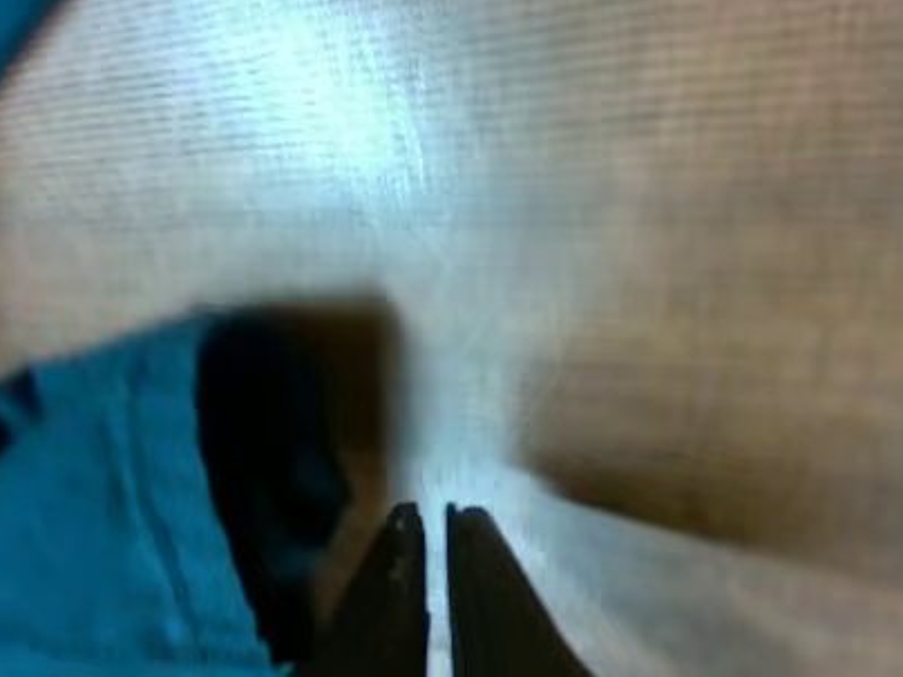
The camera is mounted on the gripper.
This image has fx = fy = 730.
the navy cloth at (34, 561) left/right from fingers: 7 centimetres to the left
